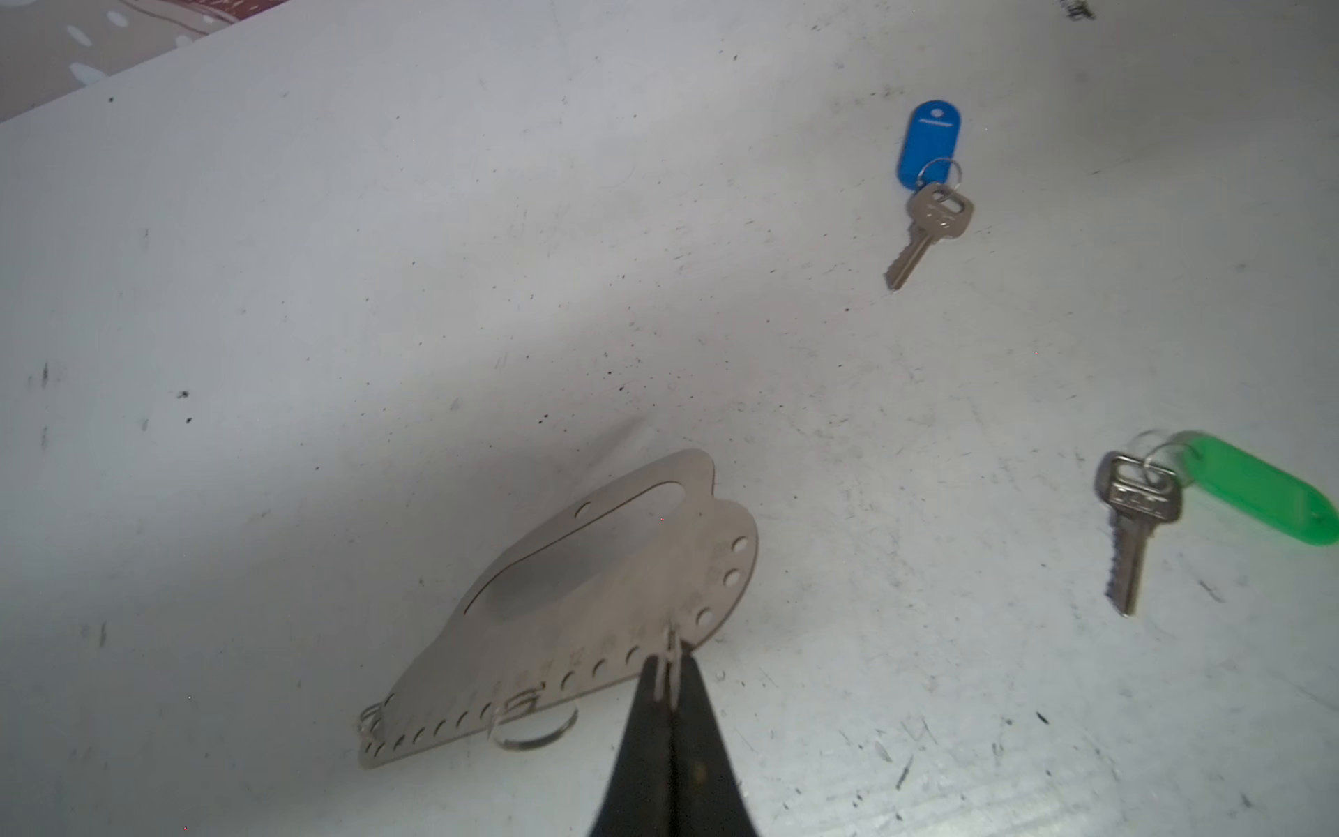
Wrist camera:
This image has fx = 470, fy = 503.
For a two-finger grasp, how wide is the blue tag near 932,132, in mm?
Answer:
It's about 22 mm across.
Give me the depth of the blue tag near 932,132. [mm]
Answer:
Close to 223 mm.
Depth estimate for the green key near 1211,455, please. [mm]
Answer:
169 mm or so.
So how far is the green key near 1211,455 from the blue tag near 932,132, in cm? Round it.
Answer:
approx 16 cm
